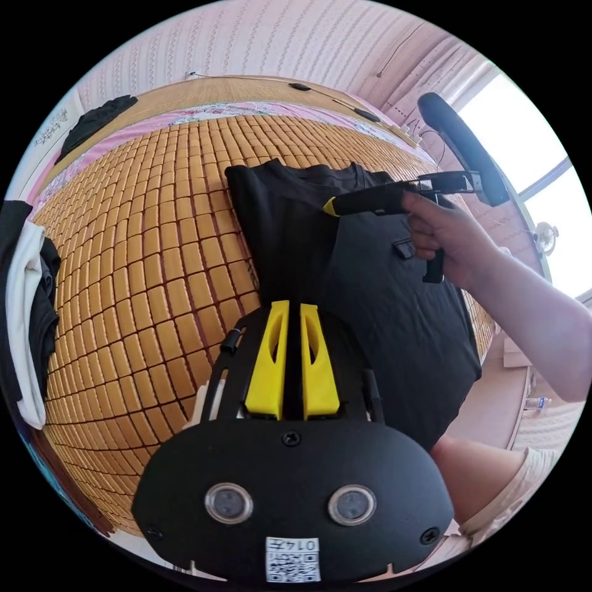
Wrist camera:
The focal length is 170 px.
How far is the point at 408,240 from me, looking through this camera? Tell me briefly.
=> The estimated depth of the point at 408,240 from the camera is 0.280m.
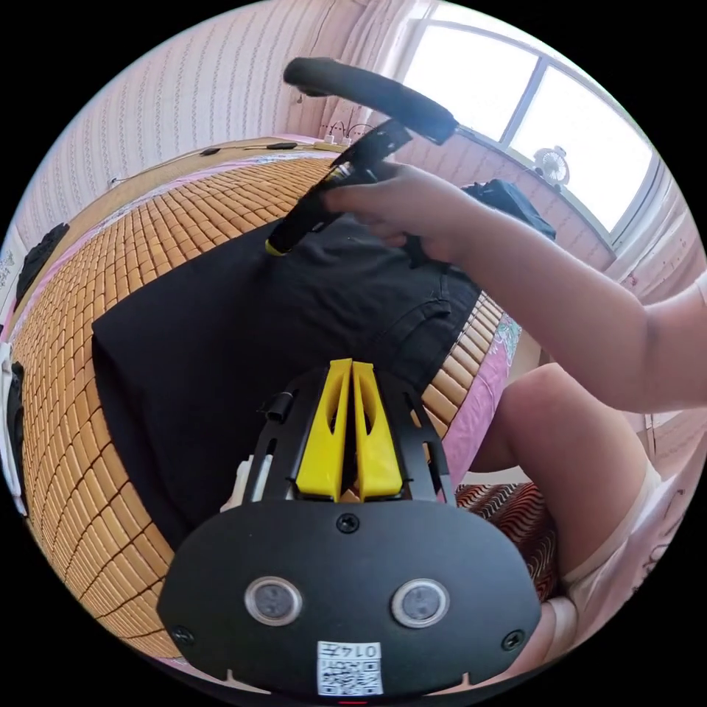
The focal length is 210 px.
How far is the point at 224,363 from me, looking through this camera? Tell me briefly.
=> The estimated depth of the point at 224,363 from the camera is 0.152m.
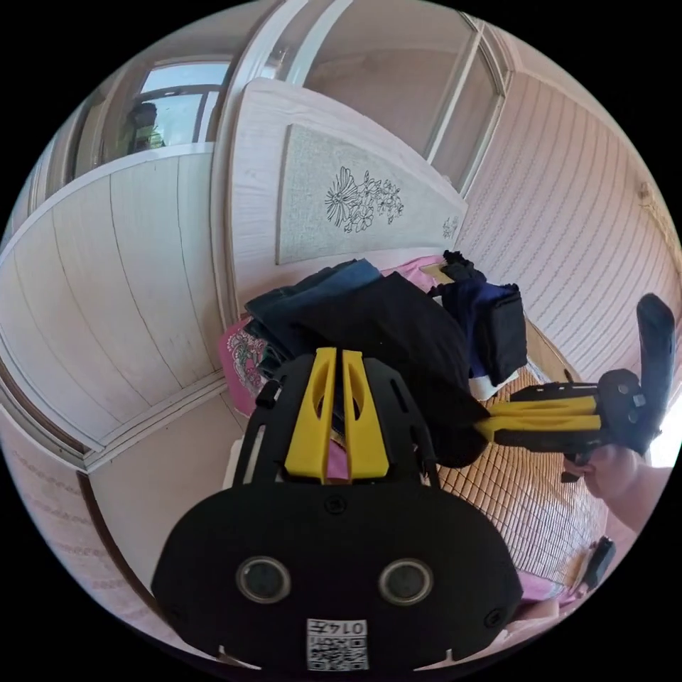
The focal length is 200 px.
How far is the point at 449,222 from me, looking through this camera? Tell me briefly.
=> The estimated depth of the point at 449,222 from the camera is 1.176m.
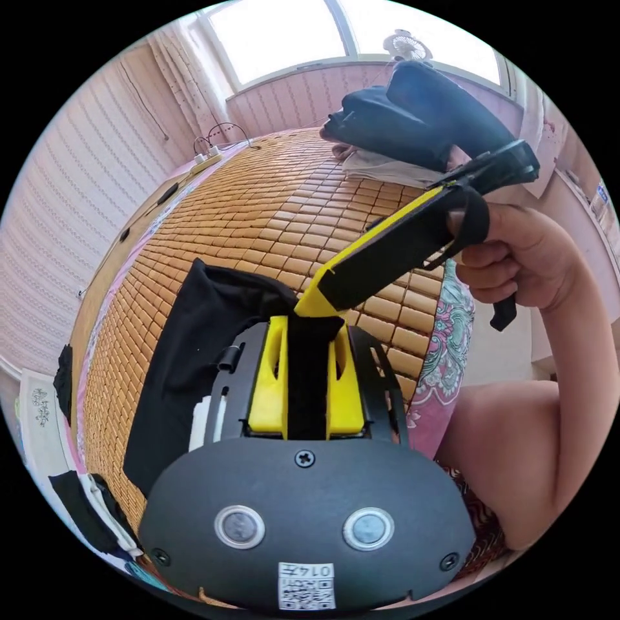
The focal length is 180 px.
How far is the point at 256,398 from me, looking through this camera? Tell me briefly.
=> The estimated depth of the point at 256,398 from the camera is 0.068m.
